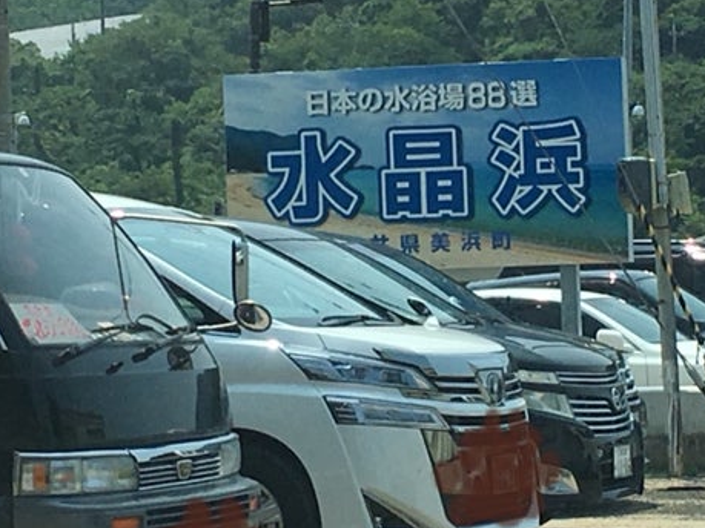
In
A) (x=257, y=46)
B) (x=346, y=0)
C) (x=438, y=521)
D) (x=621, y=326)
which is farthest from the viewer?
(x=346, y=0)

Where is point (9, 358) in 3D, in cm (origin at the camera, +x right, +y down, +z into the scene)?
(-128, 35, 790)

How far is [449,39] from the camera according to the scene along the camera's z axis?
197 feet

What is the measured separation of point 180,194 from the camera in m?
52.7

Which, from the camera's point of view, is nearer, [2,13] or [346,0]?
[2,13]

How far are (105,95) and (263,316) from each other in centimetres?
5737

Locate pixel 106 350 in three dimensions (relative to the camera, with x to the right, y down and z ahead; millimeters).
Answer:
(-947, 335, 8164)

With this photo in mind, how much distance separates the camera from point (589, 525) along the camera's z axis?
13.5m

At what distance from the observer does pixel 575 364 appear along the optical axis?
12.5 m

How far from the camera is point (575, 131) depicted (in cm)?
1948

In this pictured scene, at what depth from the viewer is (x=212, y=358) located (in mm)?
8832

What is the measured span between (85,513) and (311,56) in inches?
2002

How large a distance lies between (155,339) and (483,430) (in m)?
2.36

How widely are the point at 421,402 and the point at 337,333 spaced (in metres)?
0.60

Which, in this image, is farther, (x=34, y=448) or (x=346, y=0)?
(x=346, y=0)

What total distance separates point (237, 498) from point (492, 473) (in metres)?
2.05

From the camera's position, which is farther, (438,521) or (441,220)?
(441,220)

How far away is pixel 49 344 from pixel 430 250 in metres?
12.4

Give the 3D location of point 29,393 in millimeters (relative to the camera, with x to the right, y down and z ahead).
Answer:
(-1196, 482, 7865)

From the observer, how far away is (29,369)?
7.90 metres

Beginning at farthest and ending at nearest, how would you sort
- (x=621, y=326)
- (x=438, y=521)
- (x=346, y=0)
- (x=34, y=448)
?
(x=346, y=0)
(x=621, y=326)
(x=438, y=521)
(x=34, y=448)

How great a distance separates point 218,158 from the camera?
58.1 m

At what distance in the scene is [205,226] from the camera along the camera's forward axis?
11.7 m
